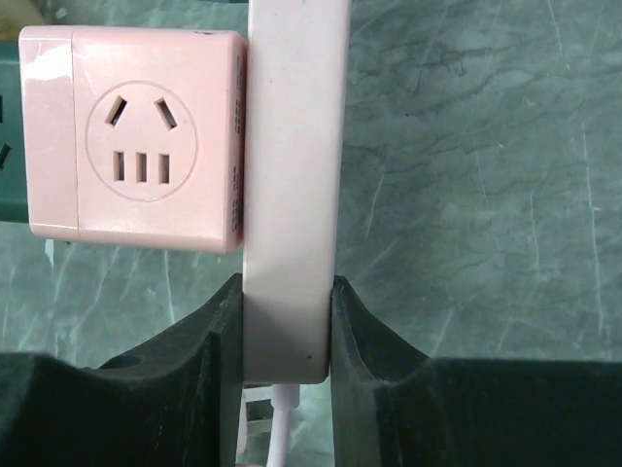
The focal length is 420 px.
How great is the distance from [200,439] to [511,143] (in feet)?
0.571

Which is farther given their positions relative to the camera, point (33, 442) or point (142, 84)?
point (142, 84)

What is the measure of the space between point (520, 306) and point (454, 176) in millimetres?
64

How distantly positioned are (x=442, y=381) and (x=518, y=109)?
0.606ft

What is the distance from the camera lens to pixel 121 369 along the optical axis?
0.067 metres

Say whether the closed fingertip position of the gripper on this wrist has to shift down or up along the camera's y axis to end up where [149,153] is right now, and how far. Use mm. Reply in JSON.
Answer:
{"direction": "up", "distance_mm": 40}

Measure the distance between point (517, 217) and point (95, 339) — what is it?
0.235 metres

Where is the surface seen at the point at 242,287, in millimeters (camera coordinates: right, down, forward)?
(-20, 16, 124)

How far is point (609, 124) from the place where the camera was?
0.176 meters

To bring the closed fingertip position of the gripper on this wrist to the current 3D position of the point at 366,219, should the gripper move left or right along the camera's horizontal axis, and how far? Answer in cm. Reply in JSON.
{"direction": "right", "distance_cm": 3.4}

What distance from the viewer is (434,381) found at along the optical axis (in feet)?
0.109

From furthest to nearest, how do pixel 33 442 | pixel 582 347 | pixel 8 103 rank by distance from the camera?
1. pixel 582 347
2. pixel 8 103
3. pixel 33 442

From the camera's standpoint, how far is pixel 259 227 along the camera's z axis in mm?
120

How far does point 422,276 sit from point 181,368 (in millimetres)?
148

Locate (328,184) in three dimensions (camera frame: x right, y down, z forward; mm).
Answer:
(5, -14, 118)

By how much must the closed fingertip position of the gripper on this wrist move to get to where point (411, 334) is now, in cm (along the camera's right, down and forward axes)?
(5.5, 2.9, 4.9)

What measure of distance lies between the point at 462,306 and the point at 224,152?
0.134 metres

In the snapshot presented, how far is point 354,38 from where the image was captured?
8.00 inches

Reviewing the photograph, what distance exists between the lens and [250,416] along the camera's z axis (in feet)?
0.628

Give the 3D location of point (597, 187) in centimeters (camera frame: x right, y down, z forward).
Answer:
(12.1, -1.9, 17.7)

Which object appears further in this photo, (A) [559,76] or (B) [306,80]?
(A) [559,76]

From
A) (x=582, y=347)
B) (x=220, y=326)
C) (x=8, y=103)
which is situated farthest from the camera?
(x=582, y=347)

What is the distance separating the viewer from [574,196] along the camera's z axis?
18.0 centimetres

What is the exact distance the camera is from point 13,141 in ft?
0.407

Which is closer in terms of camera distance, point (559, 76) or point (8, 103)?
point (8, 103)

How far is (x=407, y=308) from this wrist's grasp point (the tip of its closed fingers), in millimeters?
74

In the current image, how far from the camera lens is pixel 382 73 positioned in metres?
0.200
